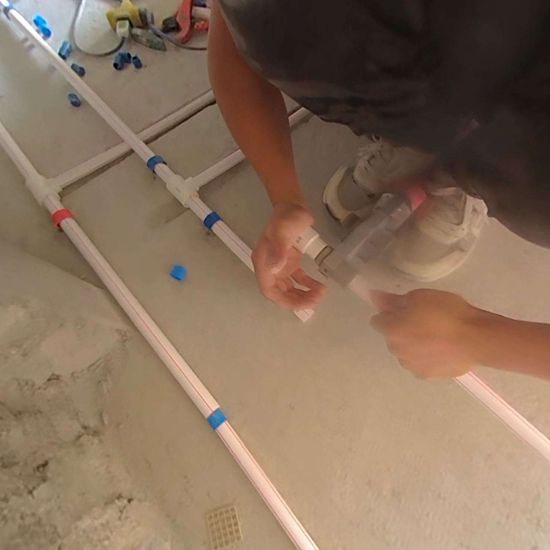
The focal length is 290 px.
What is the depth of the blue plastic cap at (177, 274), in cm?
50.2
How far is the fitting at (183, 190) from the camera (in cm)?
55.5
